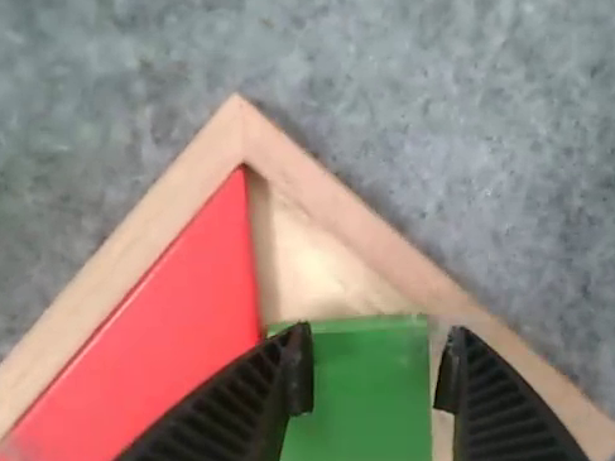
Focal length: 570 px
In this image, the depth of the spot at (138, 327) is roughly 12.5cm.
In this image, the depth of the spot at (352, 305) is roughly 13.5cm.
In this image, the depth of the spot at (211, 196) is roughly 12.5cm.
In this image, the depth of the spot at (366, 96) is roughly 13.3cm.
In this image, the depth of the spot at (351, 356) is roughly 12.7cm.
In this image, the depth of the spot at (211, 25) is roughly 13.0cm.
